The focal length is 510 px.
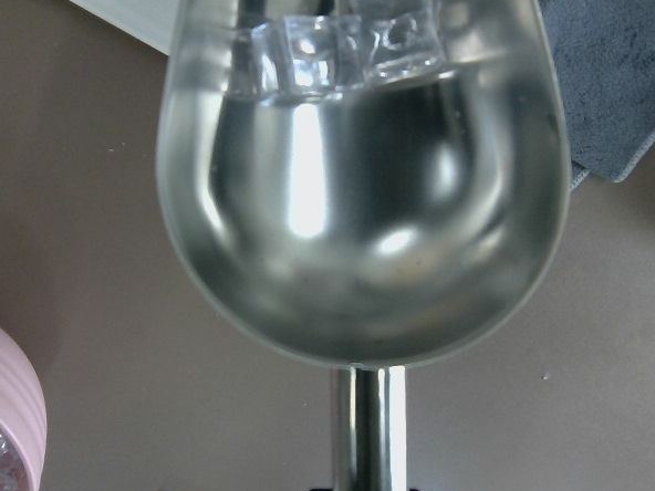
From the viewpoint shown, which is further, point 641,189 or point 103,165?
point 641,189

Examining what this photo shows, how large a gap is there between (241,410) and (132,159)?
0.21 metres

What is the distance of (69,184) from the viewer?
0.30 meters

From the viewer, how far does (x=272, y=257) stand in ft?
0.40

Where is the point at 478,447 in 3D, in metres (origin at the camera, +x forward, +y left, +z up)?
(0.451, -0.132, -0.176)

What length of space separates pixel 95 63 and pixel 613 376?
0.44 meters

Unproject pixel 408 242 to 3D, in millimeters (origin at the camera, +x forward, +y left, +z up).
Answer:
(122, -19, 1)

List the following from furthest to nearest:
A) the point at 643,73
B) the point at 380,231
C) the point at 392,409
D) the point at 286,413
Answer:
the point at 286,413 → the point at 643,73 → the point at 380,231 → the point at 392,409

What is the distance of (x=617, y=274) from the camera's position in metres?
0.37

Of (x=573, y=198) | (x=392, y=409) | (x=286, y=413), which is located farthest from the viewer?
(x=286, y=413)

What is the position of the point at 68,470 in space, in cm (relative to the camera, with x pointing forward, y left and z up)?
(42.0, 21.4, -18.6)

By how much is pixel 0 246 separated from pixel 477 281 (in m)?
0.31

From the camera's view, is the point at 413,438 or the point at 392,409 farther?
the point at 413,438

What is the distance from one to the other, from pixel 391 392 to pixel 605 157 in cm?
28.0

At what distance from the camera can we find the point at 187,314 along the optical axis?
0.36 metres

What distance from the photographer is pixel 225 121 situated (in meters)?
0.13

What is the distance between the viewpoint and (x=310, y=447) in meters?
0.43

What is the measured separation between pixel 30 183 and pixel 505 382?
370 mm

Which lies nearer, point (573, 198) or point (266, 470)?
point (573, 198)

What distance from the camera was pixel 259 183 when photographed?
0.12 metres

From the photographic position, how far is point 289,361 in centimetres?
38.3

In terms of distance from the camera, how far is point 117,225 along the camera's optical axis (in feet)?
1.04

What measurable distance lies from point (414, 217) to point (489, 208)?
30mm
